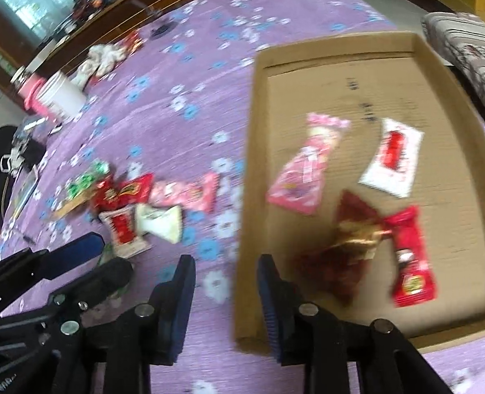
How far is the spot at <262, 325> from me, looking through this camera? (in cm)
About 17.3cm
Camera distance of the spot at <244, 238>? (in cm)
About 17.9cm
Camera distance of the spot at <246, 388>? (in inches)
About 6.0in
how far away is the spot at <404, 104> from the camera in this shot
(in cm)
About 20.5cm
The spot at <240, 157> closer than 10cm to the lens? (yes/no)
No
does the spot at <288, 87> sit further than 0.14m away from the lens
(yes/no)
Yes
